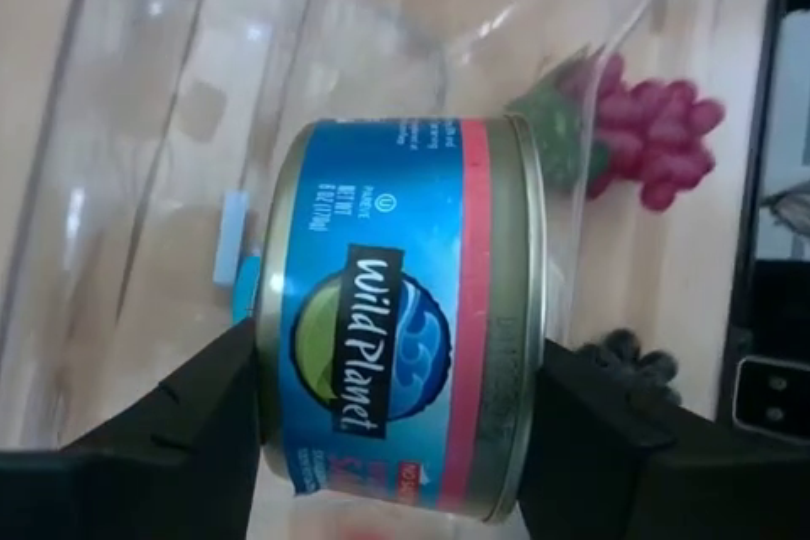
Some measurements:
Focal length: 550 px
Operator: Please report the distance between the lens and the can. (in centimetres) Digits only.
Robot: 8.2
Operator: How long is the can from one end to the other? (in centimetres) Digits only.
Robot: 6.8
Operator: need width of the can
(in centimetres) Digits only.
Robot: 4.5
